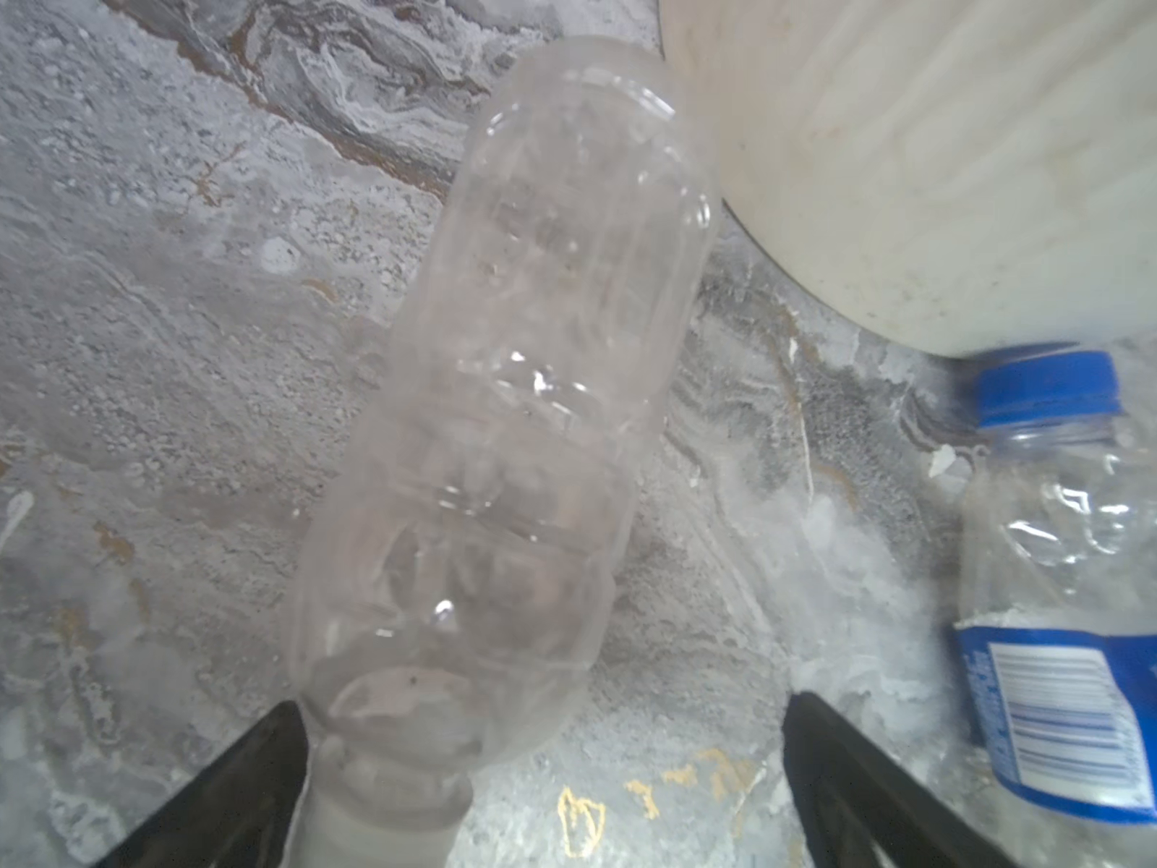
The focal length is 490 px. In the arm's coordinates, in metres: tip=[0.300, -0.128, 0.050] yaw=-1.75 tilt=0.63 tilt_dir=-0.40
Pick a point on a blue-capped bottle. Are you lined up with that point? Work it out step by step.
Blue-capped bottle: pixel (1105, 607)
Where the gripper would land if it went straight down: (515, 669)
Gap right in the picture ≈ 0.157 m
Gap up in the picture ≈ 0.014 m
Picture right, in the arm's axes = (cos(yaw), sin(yaw)) = (cos(-1.75), sin(-1.75)) = (-0.178, -0.984)
Picture up, in the arm's axes = (-sin(yaw), cos(yaw)) = (0.984, -0.178)
Move = gap right * picture right + gap up * picture up = 0.157 * (-0.178, -0.984) + 0.014 * (0.984, -0.178) = (-0.014, -0.157) m
New position = tip + move = (0.300, -0.128) + (-0.014, -0.157) = (0.286, -0.285) m
Distance to move = sqrt((-0.014)^2 + (-0.157)^2) = 0.158 m
Lined up (within 0.02 m)? 0.158 >= 0.02, so no
